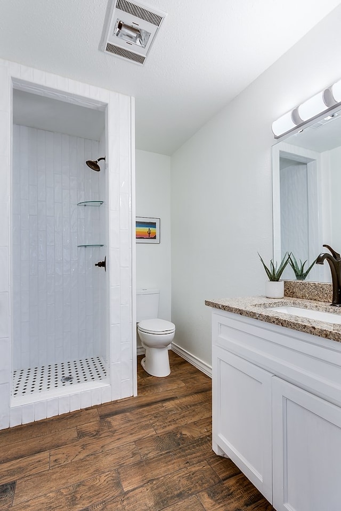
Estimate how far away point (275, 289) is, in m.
1.621
